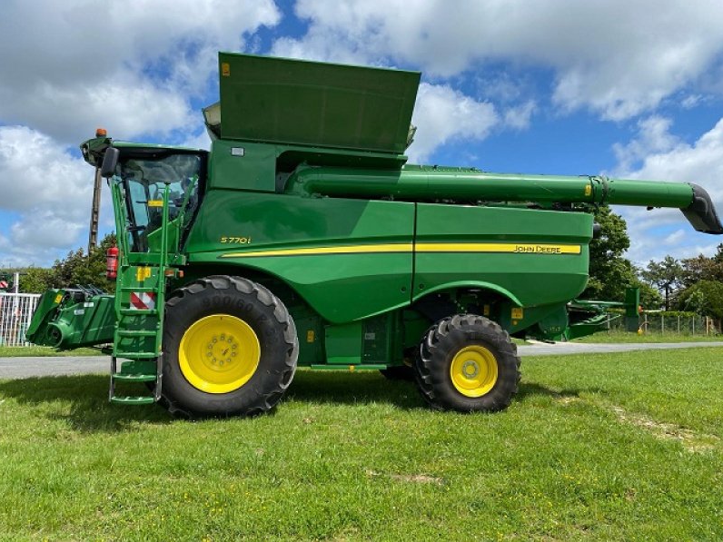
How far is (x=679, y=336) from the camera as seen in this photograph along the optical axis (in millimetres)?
34566

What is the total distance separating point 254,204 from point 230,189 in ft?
1.08

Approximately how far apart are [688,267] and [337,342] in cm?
7690

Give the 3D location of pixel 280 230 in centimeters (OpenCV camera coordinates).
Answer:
(-93, -47, 647)

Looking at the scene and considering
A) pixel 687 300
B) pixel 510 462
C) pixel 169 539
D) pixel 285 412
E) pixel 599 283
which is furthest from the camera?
pixel 687 300

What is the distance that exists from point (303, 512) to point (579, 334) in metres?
5.57

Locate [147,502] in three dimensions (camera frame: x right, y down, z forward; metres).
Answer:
(-1.37, 1.48, 3.62)

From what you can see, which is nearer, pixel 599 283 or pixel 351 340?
pixel 351 340

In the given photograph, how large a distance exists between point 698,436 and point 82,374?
893 centimetres

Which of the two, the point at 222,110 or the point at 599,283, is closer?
the point at 222,110

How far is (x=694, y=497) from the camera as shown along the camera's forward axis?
393 cm

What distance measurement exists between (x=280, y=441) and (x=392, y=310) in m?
2.37

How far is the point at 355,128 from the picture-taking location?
22.0 ft

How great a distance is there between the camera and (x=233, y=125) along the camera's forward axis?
6471 mm

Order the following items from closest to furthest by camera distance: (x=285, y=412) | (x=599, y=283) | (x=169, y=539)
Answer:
(x=169, y=539), (x=285, y=412), (x=599, y=283)

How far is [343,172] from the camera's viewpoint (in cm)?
689

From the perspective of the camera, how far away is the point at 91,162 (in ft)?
22.5

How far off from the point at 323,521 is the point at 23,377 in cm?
779

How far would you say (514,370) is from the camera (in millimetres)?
6603

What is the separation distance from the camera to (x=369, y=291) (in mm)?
6684

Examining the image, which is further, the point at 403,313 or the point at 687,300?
the point at 687,300

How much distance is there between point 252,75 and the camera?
6.15 metres

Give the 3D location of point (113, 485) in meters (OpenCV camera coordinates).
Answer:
(-1.70, 1.47, 3.86)
